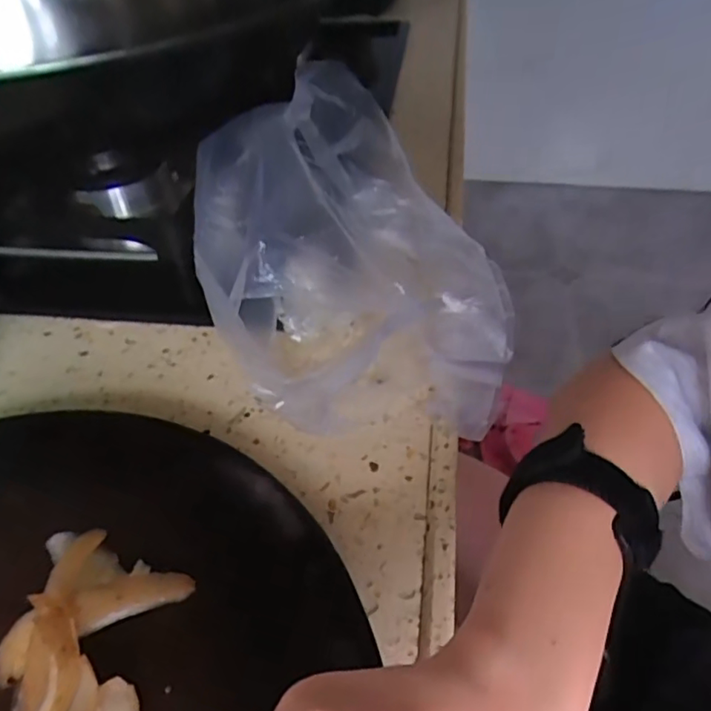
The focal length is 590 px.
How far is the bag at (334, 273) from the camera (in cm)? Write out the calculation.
Edges: (242, 114), (480, 439)
Real size ≈ 23.7 cm
Size in the image = √((480 − 242)² + (439 − 114)²) = 403 px
Distance from the camera = focal length × real size ÷ size in the image = 590 × 23.7 ÷ 403 = 34.7 cm
